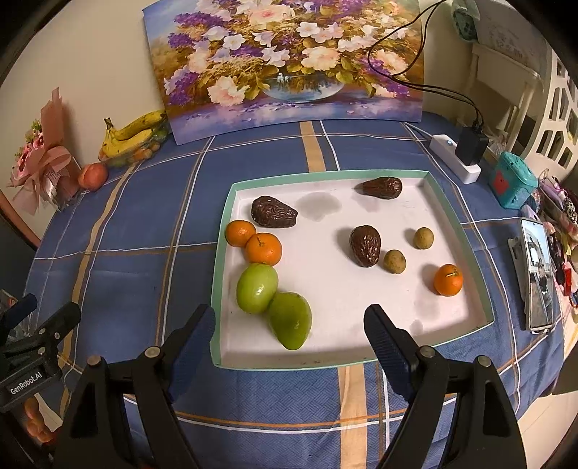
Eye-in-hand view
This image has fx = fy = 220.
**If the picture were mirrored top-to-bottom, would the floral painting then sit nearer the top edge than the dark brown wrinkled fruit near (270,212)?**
No

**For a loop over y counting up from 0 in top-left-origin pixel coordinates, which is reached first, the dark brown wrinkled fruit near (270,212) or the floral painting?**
The floral painting

